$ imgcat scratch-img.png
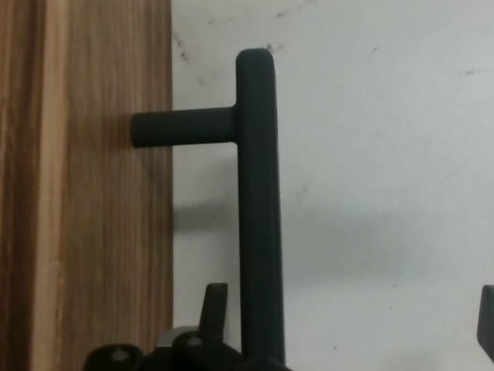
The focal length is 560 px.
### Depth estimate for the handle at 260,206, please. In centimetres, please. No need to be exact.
20

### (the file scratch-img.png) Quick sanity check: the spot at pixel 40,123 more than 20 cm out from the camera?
No.

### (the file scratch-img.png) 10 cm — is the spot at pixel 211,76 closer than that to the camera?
No.

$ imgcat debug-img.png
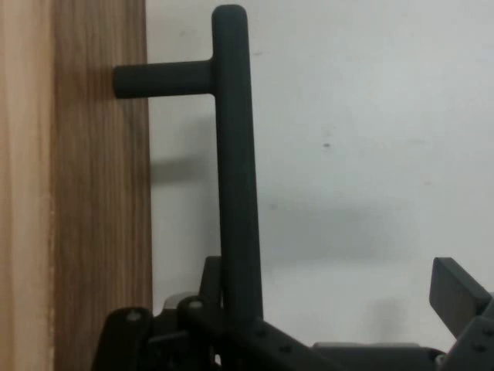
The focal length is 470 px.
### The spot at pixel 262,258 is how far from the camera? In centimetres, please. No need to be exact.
24

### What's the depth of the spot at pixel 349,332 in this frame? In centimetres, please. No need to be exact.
24

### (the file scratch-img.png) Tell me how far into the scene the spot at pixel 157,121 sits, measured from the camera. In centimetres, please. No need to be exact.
21

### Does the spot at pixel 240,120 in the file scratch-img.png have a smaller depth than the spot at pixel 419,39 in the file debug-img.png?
Yes.

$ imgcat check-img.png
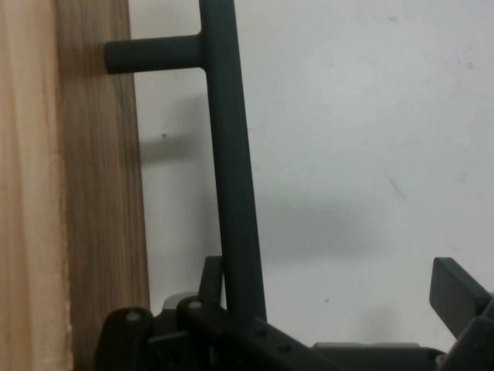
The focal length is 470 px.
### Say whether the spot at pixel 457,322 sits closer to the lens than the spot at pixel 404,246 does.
Yes.

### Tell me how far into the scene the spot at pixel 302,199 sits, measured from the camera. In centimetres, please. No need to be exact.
26

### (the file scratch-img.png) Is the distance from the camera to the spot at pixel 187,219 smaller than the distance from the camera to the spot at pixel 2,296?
No.

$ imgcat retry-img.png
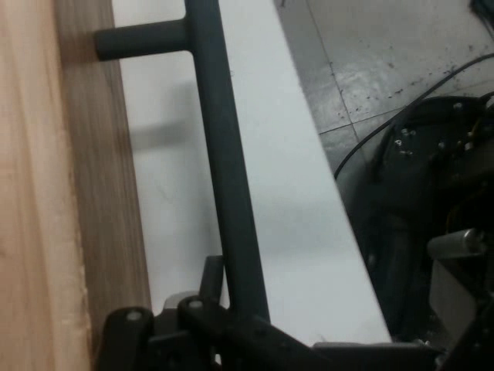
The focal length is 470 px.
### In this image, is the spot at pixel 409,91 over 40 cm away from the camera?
Yes.

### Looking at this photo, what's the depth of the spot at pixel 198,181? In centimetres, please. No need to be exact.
27

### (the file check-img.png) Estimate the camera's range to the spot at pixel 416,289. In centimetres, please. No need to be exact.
25

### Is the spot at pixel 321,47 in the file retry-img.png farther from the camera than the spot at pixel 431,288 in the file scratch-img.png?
Yes.

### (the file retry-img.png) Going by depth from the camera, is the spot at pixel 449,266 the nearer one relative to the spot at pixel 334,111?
Yes.

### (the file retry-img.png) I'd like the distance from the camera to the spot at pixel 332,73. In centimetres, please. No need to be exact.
91

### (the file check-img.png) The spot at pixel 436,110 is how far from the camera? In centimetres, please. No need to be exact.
26

